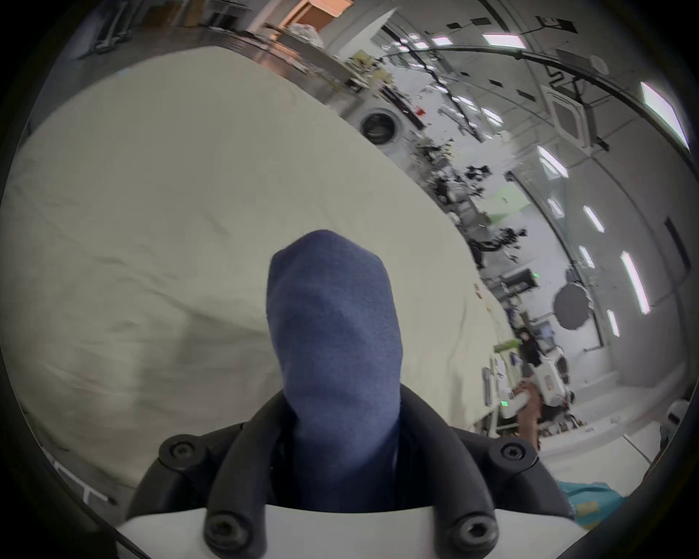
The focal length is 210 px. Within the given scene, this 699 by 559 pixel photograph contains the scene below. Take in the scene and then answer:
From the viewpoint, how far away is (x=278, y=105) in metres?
0.457

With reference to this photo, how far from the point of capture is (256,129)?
352mm

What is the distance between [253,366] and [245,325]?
0.048m

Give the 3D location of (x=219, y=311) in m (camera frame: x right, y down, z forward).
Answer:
(-0.146, 0.036, 0.204)

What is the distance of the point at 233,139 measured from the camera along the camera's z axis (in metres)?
0.298

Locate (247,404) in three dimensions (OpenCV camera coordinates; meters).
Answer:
(-0.113, 0.139, 0.187)

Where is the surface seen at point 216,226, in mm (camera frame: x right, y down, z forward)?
(-175, -70, 234)

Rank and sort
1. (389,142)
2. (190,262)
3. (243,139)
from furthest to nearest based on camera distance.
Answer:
(389,142) > (243,139) > (190,262)

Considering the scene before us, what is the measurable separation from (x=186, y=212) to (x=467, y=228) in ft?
20.962

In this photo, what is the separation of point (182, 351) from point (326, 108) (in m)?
1.005

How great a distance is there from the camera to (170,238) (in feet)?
0.603

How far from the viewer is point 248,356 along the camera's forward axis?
8.24 inches

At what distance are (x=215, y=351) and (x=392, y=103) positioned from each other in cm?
210.8

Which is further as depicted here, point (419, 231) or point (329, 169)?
point (419, 231)

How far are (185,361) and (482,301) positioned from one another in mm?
1394

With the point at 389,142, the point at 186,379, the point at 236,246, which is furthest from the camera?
the point at 389,142

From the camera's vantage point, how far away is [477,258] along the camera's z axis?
12.966 ft

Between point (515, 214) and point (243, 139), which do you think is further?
point (515, 214)

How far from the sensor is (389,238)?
0.549 metres

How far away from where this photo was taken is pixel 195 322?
18.0 centimetres

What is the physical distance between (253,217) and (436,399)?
20.98 inches

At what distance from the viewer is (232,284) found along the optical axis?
22.6cm

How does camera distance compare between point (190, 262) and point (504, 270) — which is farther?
point (504, 270)
